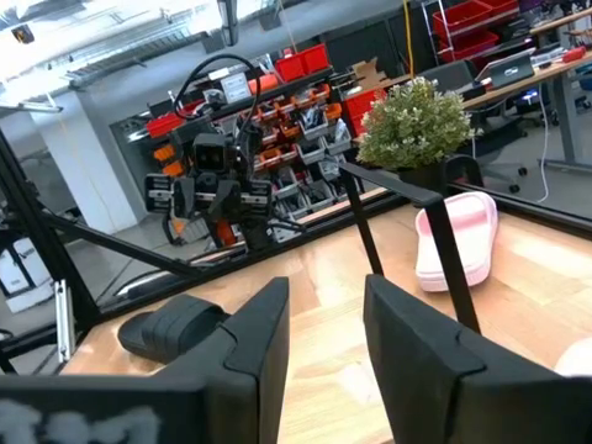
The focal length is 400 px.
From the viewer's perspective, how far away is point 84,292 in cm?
74.0

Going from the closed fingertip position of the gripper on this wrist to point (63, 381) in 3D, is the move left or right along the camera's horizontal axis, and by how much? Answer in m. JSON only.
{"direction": "left", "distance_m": 0.028}

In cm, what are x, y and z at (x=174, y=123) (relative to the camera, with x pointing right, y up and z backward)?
(-79.1, 63.7, -257.5)

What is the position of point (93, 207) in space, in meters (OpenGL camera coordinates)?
(-2.394, 0.168, -4.627)

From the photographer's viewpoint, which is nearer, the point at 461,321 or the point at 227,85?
the point at 461,321

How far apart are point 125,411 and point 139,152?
16.756 ft

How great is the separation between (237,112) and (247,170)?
1.629 m

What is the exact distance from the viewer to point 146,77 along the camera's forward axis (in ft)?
15.094

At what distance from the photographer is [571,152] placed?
2.842 meters

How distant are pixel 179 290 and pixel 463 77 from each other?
2.822m

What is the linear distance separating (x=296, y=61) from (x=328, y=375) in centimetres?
209.0

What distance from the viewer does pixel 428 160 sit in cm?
65.8

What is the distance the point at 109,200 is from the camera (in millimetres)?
4668

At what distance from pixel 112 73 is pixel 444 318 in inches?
206.04

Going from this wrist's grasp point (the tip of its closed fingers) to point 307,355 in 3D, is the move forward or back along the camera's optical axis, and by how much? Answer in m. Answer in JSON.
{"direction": "forward", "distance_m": 0.324}

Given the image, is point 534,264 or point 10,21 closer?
point 534,264

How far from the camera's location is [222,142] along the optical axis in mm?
589

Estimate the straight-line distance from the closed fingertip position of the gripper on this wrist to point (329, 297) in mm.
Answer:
439

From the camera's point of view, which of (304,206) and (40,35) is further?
(40,35)

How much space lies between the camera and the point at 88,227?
0.735 metres

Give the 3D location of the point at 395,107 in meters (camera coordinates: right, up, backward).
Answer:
(0.161, 0.186, -0.654)

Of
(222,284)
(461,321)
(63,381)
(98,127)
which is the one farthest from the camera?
(98,127)

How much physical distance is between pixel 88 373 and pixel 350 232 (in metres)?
0.485

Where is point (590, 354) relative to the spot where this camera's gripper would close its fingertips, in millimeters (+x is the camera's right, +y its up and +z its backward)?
(186, -68, -156)

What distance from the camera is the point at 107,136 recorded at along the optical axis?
4614mm

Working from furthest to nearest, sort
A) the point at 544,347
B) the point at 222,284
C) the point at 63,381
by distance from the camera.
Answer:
the point at 222,284, the point at 544,347, the point at 63,381

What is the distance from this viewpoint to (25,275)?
405.0cm
